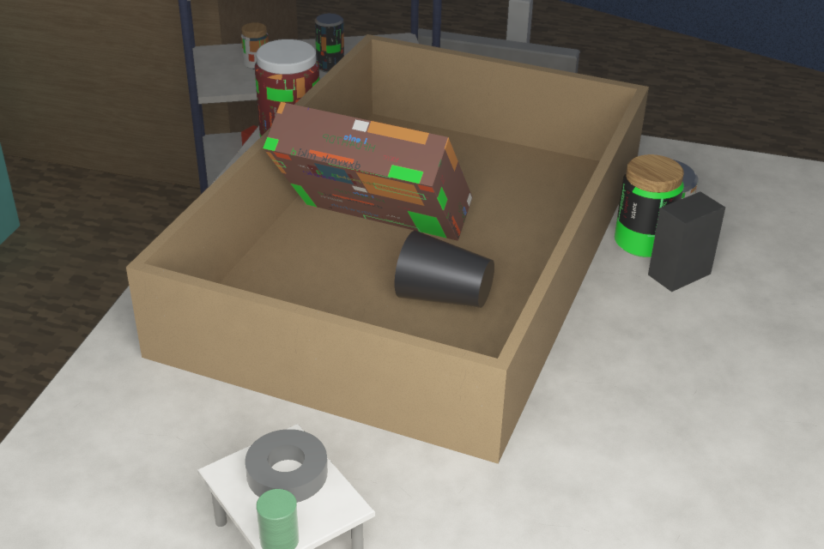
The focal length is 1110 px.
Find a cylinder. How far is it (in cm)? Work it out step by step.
Location: (277, 520)
Edges: (258, 520), (297, 518)
Apparent size = √((297 − 258)² + (520 − 518)²) = 39 px
Actual size ≈ 3.1 cm
Depth = focal length × actual size / apparent size = 1110 × 3.1 / 39 = 88.2 cm
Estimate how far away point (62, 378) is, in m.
1.151
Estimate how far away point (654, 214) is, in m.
1.296
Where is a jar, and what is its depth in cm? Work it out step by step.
Location: (645, 201)
Edges: (638, 256), (658, 155)
Apparent size = √((658 − 638)² + (256 − 155)²) = 103 px
Actual size ≈ 12.3 cm
Depth = focal length × actual size / apparent size = 1110 × 12.3 / 103 = 132.6 cm
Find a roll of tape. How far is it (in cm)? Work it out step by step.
Location: (283, 450)
Edges: (246, 459), (327, 470)
Apparent size = √((327 − 246)² + (470 − 459)²) = 82 px
Actual size ≈ 7.2 cm
Depth = focal length × actual size / apparent size = 1110 × 7.2 / 82 = 97.5 cm
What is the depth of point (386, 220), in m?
1.372
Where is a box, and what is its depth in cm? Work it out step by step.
Location: (371, 170)
Edges: (264, 144), (471, 193)
Apparent size = √((471 − 264)² + (193 − 144)²) = 213 px
Actual size ≈ 25.6 cm
Depth = focal length × actual size / apparent size = 1110 × 25.6 / 213 = 133.4 cm
